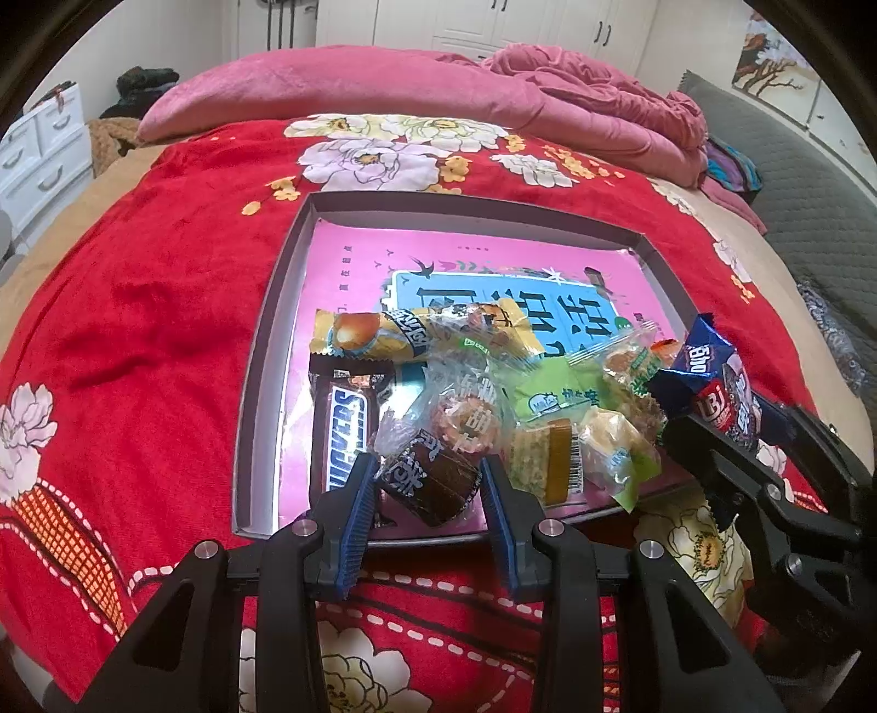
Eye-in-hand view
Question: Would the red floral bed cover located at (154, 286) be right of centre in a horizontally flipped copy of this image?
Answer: Yes

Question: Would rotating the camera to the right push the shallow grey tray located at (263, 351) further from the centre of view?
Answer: Yes

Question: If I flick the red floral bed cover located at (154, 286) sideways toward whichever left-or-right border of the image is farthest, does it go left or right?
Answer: Right

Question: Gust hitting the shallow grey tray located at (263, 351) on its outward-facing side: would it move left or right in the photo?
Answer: Right

